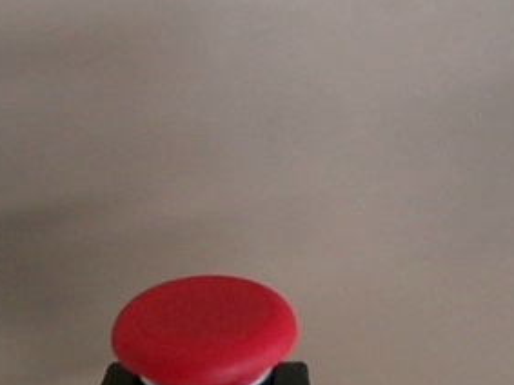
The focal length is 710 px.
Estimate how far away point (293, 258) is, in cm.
33.2
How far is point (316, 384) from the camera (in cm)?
35.0
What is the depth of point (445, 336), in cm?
35.0
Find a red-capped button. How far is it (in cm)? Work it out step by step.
Location: (202, 336)
Opposite edges: (111, 337), (295, 337)
Span in pixels = 295 - 111 = 184 px
Actual span ≈ 3.8 cm
Distance = focal length · actual span / span in pixels = 710 · 3.8 / 184 = 14.7 cm
